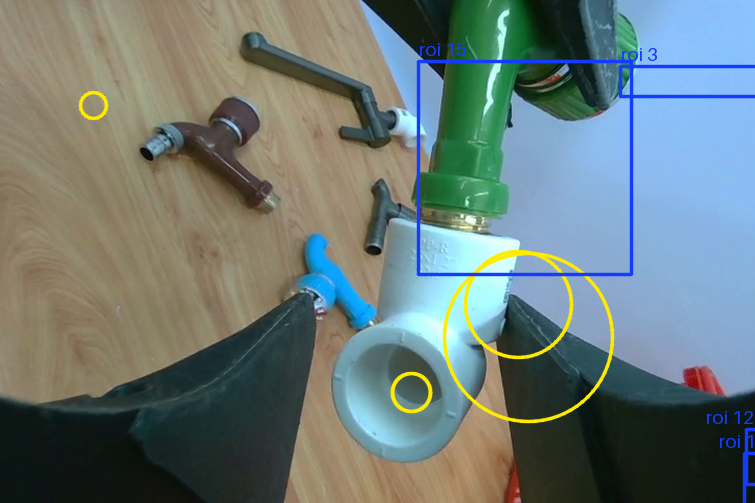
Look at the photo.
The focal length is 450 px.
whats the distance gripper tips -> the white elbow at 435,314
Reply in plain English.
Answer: The gap is 3.8 cm.
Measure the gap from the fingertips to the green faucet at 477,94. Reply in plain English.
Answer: approx 7.1 cm
